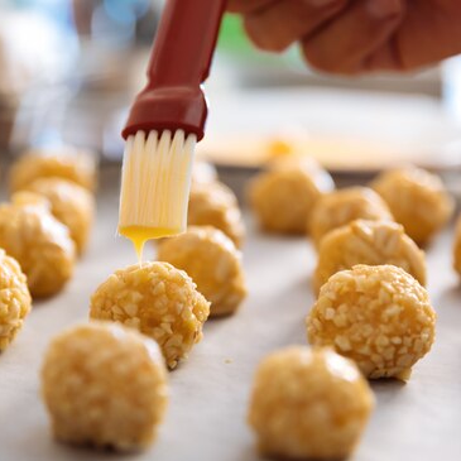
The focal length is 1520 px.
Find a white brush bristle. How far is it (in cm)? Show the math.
Pixel: (155, 182)
Opposite edges: (147, 236), (166, 130)
Size in the image = √((166 - 147)² + (236 - 130)²) = 108 px
Physical size ≈ 3.0 cm
Depth = focal length × physical size / size in the image = 1520 × 3.0 / 108 = 42.2 cm
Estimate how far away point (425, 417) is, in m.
0.41
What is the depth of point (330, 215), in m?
0.54
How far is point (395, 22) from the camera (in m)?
0.54
